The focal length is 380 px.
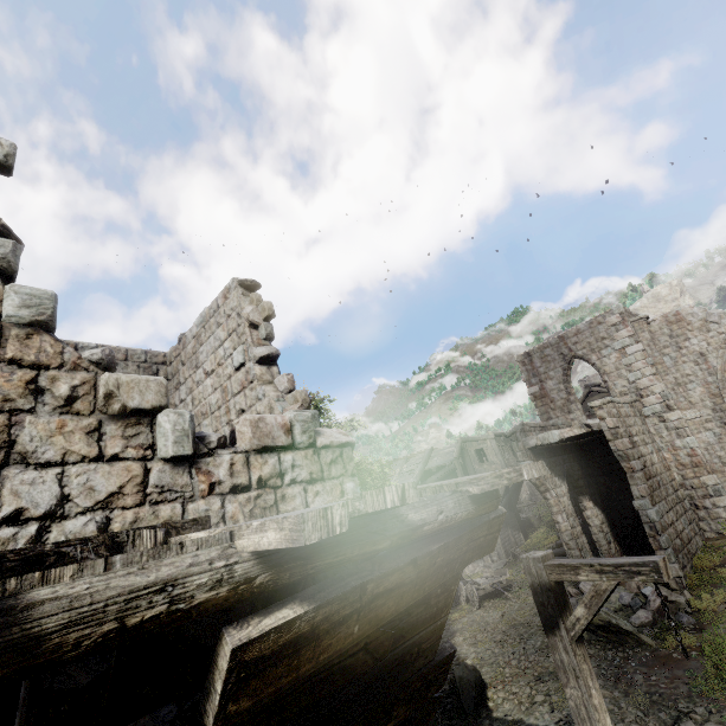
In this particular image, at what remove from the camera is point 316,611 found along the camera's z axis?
79.5 inches

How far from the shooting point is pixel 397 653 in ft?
10.1

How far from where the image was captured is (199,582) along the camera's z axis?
161 centimetres

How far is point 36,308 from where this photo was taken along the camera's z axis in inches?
133

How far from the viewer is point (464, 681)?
34.6ft

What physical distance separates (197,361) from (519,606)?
53.7ft

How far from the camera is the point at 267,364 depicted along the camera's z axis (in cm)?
690

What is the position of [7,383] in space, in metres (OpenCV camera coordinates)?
(-2.85, 0.16, 3.08)

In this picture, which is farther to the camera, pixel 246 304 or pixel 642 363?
pixel 642 363

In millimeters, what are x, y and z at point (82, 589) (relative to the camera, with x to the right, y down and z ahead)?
(-1009, 816, 1376)

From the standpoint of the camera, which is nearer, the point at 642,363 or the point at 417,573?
the point at 417,573

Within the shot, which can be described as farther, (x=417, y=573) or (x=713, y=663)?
(x=713, y=663)

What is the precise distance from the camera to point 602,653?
417 inches

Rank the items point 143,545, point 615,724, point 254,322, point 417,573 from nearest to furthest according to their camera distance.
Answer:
point 143,545 → point 417,573 → point 254,322 → point 615,724

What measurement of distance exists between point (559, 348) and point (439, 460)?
1077cm

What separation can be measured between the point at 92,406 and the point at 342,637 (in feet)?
9.33

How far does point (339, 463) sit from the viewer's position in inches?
198

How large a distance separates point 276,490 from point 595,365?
1986cm

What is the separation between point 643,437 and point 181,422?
18866 millimetres

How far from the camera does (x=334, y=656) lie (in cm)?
226

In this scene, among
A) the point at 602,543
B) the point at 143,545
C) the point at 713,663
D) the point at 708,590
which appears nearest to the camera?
the point at 143,545

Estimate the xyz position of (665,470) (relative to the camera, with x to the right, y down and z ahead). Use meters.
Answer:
(12.94, 4.62, 16.05)

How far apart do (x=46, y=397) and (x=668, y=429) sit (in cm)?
2151
